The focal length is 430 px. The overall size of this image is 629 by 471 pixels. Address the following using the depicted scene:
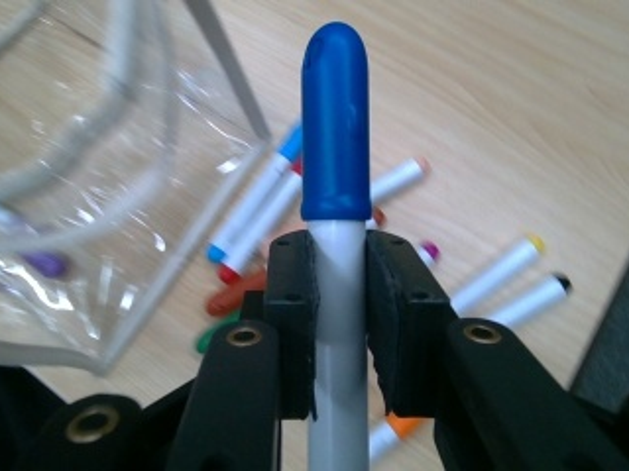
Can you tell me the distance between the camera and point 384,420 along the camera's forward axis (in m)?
0.267

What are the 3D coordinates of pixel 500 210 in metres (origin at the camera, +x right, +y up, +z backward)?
(0.134, 0.018, -0.312)

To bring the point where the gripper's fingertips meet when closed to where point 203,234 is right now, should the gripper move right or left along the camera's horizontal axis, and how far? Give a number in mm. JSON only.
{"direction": "left", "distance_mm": 83}

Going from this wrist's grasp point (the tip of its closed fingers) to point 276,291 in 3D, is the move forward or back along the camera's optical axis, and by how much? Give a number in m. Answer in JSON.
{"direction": "back", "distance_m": 0.032}

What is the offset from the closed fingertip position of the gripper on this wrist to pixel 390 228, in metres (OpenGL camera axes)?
(0.049, 0.011, -0.194)

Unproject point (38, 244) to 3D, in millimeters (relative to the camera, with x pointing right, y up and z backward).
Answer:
(-197, -6, -296)

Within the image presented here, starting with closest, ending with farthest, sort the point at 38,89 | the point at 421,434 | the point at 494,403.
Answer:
the point at 494,403, the point at 421,434, the point at 38,89

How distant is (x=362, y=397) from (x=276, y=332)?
0.132 ft

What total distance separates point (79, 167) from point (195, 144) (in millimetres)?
89

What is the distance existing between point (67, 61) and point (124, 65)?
0.048 metres

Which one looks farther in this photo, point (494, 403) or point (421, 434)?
point (421, 434)

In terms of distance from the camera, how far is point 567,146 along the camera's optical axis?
0.329 metres

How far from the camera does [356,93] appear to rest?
115 millimetres

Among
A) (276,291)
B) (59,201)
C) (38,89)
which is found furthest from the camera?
(38,89)

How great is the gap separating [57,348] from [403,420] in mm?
228

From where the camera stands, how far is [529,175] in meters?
0.321

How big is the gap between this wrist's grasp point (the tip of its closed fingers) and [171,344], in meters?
0.206

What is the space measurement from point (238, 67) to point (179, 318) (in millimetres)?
165

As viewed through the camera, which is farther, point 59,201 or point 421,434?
point 59,201

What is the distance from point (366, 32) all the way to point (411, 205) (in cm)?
15.7

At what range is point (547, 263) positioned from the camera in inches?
11.86

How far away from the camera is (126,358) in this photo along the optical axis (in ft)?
0.908

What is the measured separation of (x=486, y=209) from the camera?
313mm

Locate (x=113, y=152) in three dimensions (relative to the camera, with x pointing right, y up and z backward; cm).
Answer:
(-15.3, 6.4, -31.9)

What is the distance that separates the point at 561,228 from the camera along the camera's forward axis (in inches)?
12.16

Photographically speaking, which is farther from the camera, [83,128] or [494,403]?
[83,128]

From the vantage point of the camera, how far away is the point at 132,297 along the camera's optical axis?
0.287 m
